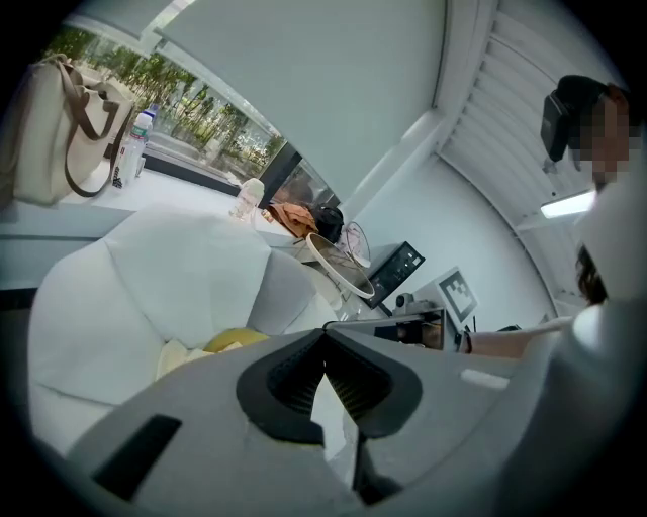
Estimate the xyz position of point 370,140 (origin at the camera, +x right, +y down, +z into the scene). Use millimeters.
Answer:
(387, -947, 1079)

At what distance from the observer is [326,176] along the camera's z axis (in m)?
1.056

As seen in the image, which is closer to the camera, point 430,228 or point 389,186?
point 389,186

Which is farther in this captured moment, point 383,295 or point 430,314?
point 383,295

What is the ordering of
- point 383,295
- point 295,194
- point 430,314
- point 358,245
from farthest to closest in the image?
1. point 383,295
2. point 358,245
3. point 295,194
4. point 430,314

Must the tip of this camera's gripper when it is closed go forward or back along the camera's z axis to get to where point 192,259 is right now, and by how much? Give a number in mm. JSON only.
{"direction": "forward", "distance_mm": 198}

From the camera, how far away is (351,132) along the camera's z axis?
2.830 feet

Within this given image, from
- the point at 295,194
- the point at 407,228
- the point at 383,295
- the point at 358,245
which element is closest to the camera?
the point at 295,194

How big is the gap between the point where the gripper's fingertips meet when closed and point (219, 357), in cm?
7.9

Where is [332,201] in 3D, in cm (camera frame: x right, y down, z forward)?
(8.9, -59.4, 167.6)

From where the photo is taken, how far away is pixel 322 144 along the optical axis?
31.31 inches

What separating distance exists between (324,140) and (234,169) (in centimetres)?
58.5

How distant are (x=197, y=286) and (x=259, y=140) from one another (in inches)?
35.71

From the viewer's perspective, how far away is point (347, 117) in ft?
2.401

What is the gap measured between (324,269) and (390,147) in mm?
1519

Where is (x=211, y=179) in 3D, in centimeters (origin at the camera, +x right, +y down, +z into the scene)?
(-52.9, -35.1, 58.1)

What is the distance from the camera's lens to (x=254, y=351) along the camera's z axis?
0.224 feet

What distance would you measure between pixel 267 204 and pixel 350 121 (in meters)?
0.750

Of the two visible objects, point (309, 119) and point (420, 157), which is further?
point (420, 157)

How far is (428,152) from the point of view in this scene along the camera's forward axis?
75.79 inches

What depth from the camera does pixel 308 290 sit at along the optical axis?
631 mm

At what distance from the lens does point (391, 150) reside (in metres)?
1.457

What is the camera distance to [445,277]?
154 mm

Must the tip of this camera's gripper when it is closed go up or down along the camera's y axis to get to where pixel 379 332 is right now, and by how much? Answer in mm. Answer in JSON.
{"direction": "down", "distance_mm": 28}

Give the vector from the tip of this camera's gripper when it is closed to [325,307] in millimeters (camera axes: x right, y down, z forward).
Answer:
(-5, 188, 548)

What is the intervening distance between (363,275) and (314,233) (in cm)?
52.4

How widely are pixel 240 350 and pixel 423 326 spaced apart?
7.09 inches
